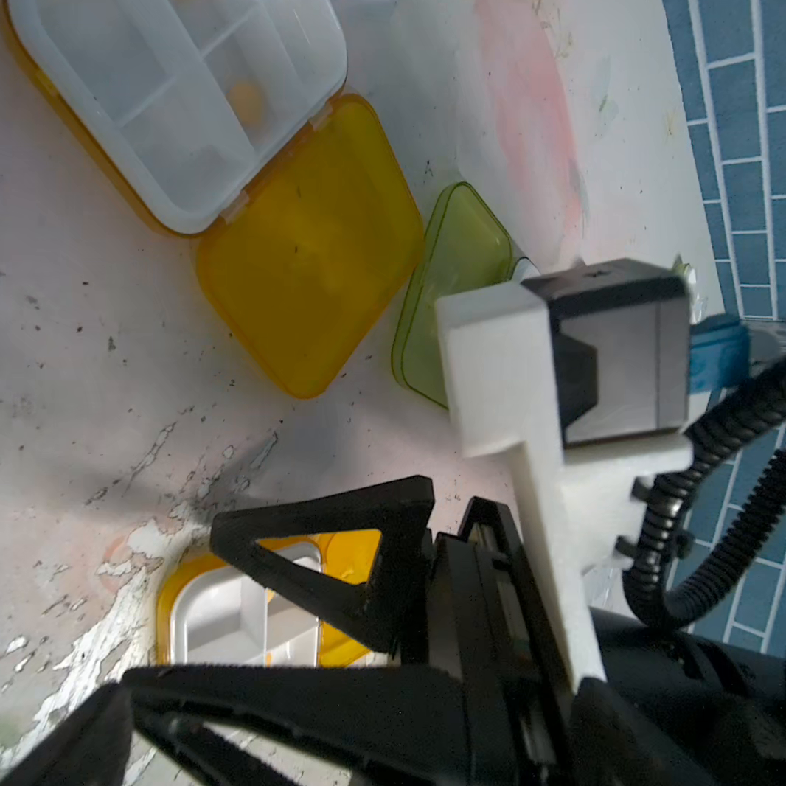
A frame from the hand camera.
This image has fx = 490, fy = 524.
Q: Is the opaque white plastic tray @ (141, 53) found on the right side of the jaws from the camera's view? (yes/no)
A: No.
Q: how far in front of the tool tip is the opaque white plastic tray @ (141, 53), along the approach
Tell me briefly.
A: About 0.109 m, forward only.
Q: How much higher or lower than the tool line is the opaque white plastic tray @ (141, 53), as seen by the wrist camera? Tell me briefly.
A: Move 0.109 m up.
